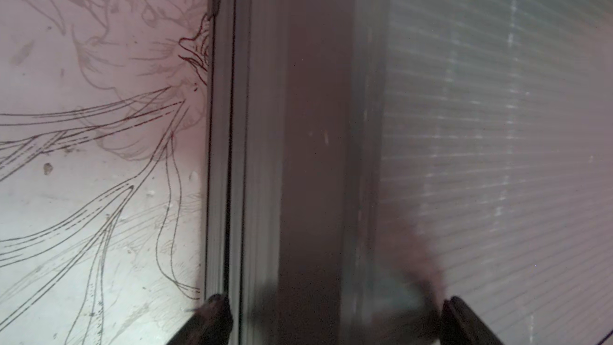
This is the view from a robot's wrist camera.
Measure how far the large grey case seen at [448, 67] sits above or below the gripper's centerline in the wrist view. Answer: 65 millimetres up.
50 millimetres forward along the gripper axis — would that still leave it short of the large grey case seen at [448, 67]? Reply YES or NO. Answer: NO.
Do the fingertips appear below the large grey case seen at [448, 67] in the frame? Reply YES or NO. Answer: YES.
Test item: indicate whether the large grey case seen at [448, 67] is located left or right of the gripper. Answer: Right.
